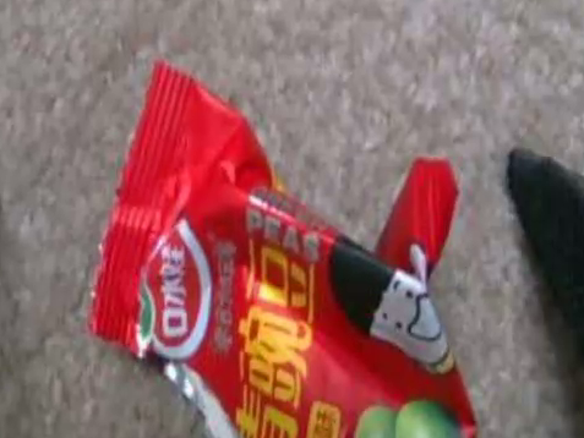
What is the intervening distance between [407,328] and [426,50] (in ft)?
0.201

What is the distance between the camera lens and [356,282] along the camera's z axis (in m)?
0.103

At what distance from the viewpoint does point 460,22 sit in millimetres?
147

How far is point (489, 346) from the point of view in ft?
0.442

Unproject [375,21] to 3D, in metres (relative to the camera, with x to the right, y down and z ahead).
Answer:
(0.019, -0.035, 0.144)

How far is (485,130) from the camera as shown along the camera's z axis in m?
0.143

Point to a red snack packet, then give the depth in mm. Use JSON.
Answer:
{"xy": [287, 337], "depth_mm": 107}

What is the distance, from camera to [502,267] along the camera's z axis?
5.43 inches

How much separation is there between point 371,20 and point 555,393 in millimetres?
72

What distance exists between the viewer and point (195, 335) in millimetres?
111

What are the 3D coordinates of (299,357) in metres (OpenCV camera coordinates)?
(0.001, 0.018, 0.107)

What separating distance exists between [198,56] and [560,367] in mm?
92

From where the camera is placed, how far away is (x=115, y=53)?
0.135m

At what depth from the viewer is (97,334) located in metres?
0.124

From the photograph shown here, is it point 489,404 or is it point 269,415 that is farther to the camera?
point 489,404

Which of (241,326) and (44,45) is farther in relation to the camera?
(44,45)
